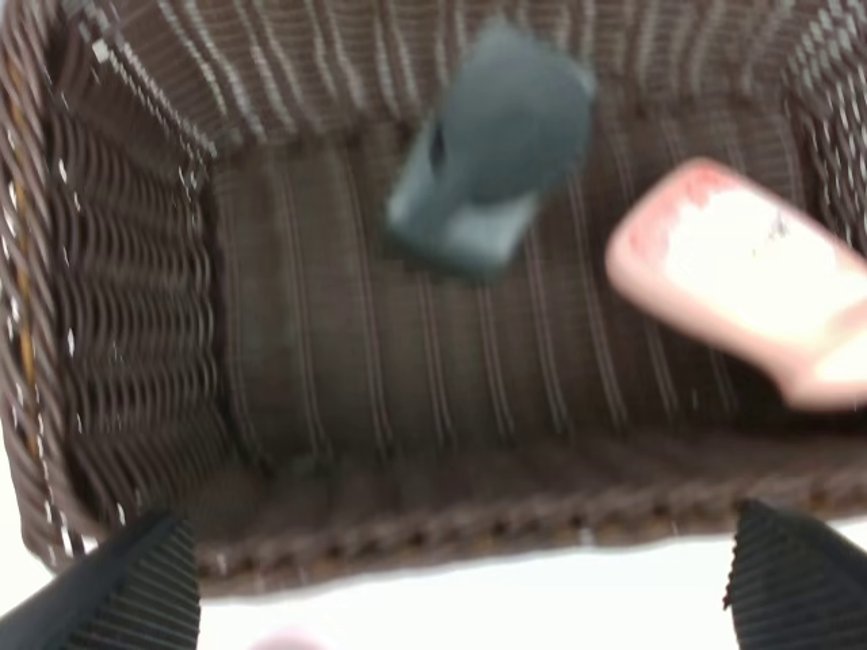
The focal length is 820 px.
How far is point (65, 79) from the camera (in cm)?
23.3
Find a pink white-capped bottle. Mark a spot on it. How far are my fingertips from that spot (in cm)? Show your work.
Where the fingertips would meet: pixel (462, 530), depth ≈ 12.4 cm
Pink white-capped bottle: pixel (747, 279), depth ≈ 25.8 cm
Ahead = object depth - fingertip depth = 25.8 - 12.4 = 13.4 cm
Right of the fingertips ≈ 9.2 cm
Down from the fingertips ≈ -4.6 cm
Distance = sqrt(ahead^2 + right^2 + down^2) = sqrt(13.4^2 + 9.2^2 + (-4.6)^2) = 16.9 cm
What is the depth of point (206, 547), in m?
0.202
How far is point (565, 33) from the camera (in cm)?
27.9
